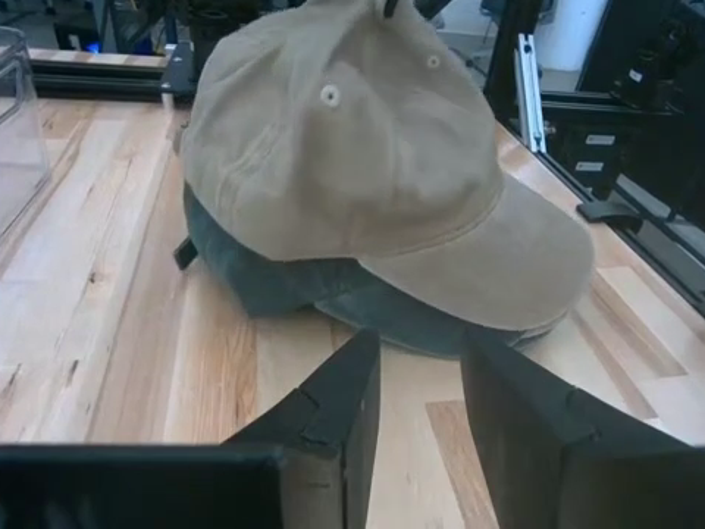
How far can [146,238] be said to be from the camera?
354mm

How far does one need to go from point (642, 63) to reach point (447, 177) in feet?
1.973

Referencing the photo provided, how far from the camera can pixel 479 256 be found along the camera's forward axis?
26.4cm

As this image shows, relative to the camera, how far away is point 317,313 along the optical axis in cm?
30.6

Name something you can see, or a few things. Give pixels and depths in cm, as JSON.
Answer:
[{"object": "darker green cap", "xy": [334, 294], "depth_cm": 27.2}]

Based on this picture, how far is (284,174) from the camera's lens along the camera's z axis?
0.726 feet

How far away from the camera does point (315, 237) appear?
0.236m

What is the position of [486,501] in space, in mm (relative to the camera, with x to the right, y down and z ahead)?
(62, 109, 213)

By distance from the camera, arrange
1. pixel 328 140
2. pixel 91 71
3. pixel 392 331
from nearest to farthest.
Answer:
pixel 328 140 → pixel 392 331 → pixel 91 71

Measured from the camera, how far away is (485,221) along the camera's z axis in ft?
0.878

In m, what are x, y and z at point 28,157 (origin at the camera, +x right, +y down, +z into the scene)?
(-0.246, -0.081, 0.374)

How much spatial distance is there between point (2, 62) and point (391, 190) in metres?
0.278

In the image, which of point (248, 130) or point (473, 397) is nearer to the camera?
point (473, 397)

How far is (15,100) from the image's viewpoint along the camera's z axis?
343mm

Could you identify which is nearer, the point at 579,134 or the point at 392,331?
the point at 392,331

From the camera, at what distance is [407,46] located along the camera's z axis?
9.34 inches

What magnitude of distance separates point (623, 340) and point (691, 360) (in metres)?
0.043

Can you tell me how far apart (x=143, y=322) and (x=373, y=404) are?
0.786 feet
